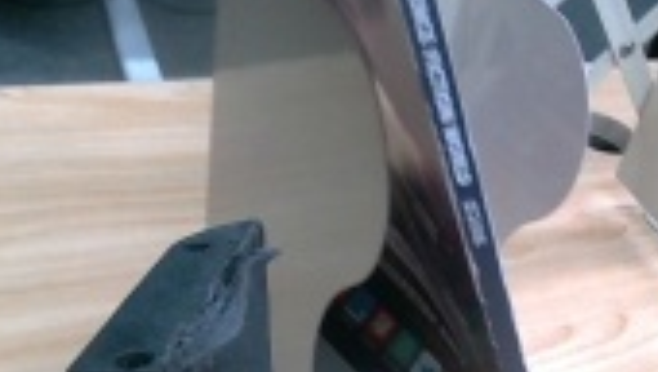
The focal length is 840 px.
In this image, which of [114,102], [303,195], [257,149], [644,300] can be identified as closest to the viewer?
[303,195]

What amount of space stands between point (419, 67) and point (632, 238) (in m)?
0.350

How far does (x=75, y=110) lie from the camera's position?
18.47 inches

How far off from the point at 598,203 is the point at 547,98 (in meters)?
0.195

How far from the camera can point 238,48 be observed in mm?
299

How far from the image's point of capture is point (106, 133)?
1.499ft

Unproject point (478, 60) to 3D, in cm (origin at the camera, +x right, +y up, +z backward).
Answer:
(6.1, 5.1, -34.1)

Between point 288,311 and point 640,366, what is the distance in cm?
18.3

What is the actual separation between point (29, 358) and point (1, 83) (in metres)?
1.381

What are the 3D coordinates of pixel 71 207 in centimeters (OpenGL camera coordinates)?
(-11.9, -1.1, -40.7)

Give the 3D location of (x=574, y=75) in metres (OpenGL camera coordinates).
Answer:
(0.085, 0.038, -0.284)

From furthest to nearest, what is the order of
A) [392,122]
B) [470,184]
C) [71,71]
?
[71,71]
[392,122]
[470,184]

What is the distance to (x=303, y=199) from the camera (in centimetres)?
26.3

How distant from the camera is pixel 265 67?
0.275 meters

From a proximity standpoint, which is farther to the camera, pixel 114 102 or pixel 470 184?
pixel 114 102

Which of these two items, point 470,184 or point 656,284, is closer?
point 470,184

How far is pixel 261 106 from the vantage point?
286 mm

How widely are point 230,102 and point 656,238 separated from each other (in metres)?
0.266

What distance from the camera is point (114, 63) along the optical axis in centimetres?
172.1

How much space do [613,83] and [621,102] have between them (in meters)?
0.028

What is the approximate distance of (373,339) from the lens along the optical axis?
35.1 cm

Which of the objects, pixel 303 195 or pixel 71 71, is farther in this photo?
pixel 71 71

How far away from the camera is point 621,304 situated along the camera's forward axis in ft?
1.335
